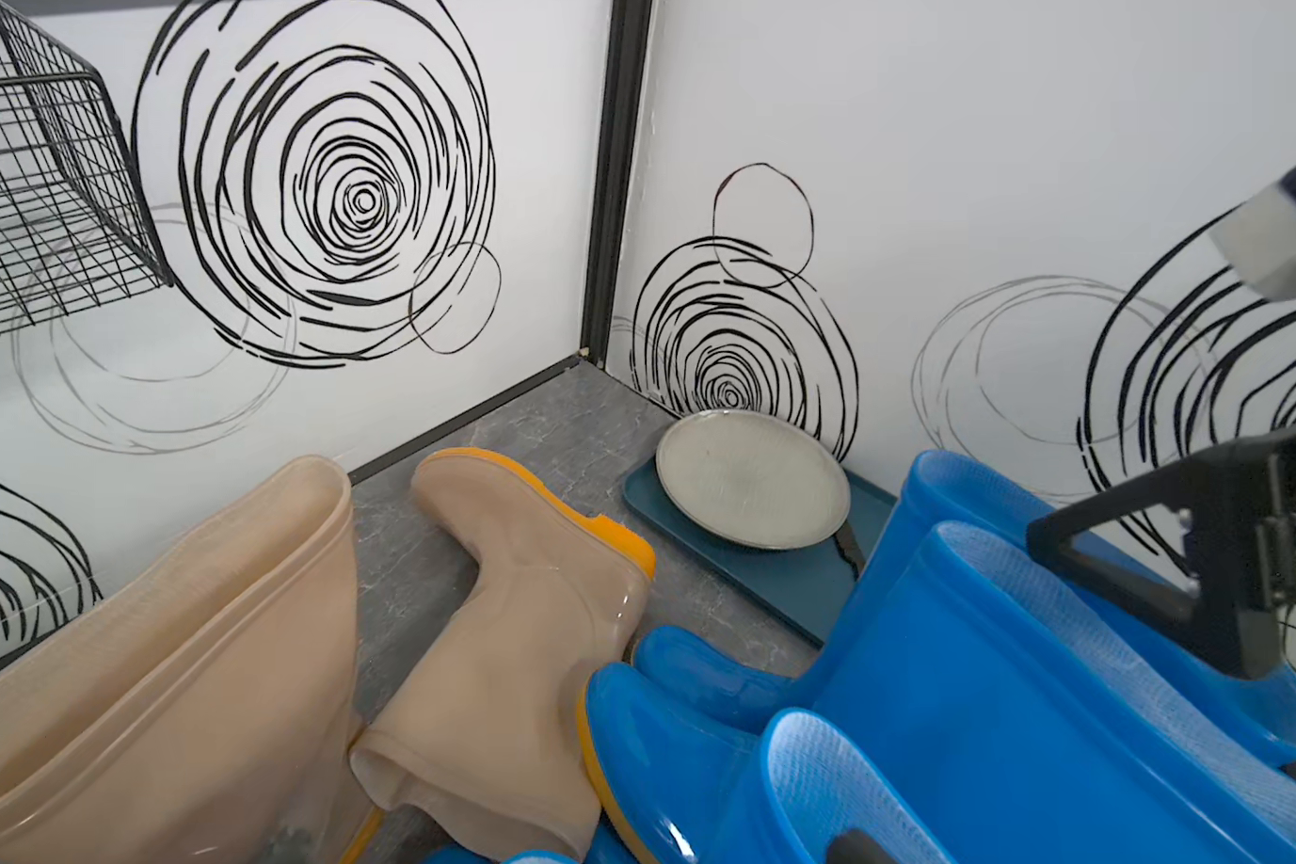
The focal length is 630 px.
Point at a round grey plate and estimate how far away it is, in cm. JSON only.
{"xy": [749, 475], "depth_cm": 69.0}
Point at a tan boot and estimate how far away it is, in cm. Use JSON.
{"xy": [467, 750], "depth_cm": 38.2}
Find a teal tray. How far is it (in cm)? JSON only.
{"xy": [799, 582], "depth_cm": 60.3}
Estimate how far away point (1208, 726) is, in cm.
23.1
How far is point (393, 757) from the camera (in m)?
0.368
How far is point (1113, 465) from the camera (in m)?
0.523
